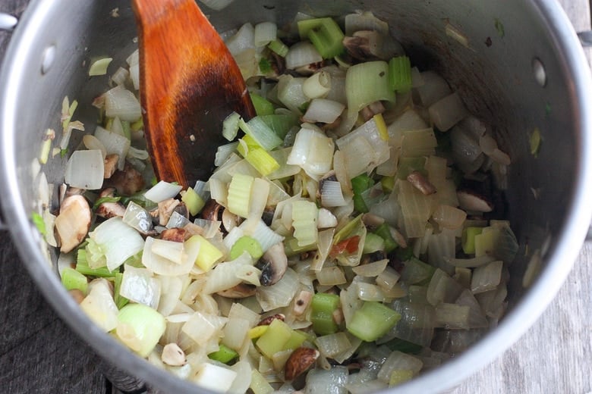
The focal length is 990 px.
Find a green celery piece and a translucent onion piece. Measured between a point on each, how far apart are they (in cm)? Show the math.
Green celery piece: pixel (373, 320), depth ≈ 43.0 cm
Translucent onion piece: pixel (117, 242), depth ≈ 43.2 cm
Offset in the image plane ≈ 11.7 cm
Depth offset = 43.2 - 43.0 = 0.2 cm
Straight-line distance = sqrt(offset in the image plane^2 + depth offset^2) = sqrt(11.7^2 + 0.2^2) = 11.7 cm
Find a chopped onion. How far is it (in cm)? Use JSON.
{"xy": [140, 286], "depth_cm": 42.6}
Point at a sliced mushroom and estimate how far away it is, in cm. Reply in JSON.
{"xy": [73, 222], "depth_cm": 42.7}
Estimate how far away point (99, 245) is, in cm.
43.0
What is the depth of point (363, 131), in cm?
45.8
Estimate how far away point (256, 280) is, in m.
0.44
